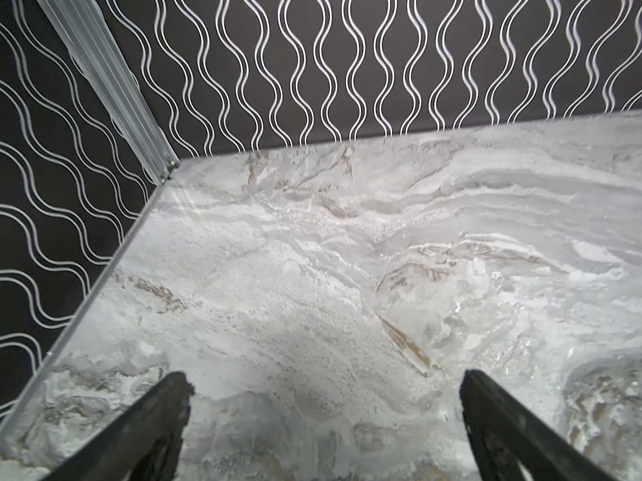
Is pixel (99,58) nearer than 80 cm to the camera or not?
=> Yes.
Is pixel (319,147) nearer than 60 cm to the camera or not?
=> Yes.
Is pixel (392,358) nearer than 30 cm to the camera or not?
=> Yes.
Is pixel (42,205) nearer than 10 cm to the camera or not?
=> No.
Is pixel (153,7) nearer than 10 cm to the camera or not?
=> No.
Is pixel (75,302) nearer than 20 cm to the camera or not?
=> No.
